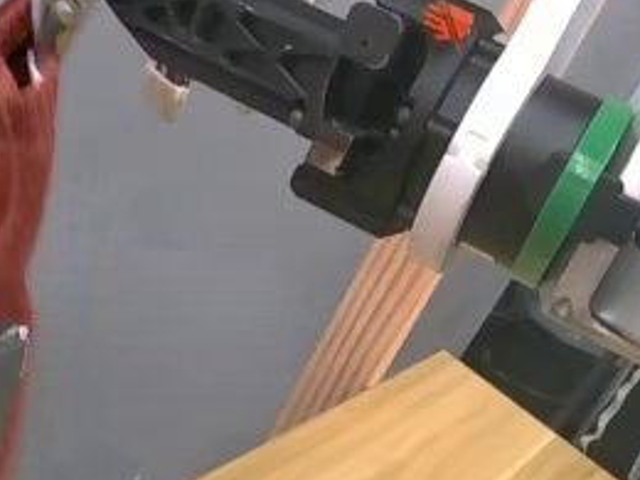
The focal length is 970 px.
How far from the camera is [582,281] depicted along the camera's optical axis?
0.730 ft

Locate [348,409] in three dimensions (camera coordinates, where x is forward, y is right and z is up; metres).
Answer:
(0.596, 0.017, -0.106)

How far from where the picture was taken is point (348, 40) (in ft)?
0.696

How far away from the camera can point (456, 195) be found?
0.715 ft

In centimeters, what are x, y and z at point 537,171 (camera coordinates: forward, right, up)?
(21.7, 4.7, 1.4)

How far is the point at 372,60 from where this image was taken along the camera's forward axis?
0.690 feet

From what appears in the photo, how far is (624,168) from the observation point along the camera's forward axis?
216 mm

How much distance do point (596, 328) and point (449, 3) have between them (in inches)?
3.17

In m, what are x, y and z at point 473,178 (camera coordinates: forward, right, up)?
(0.216, 0.033, 0.013)

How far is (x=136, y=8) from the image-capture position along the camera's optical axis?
0.227 metres

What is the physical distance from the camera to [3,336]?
93mm

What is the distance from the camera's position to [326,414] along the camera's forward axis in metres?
0.586

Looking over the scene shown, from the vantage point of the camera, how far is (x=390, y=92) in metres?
0.217
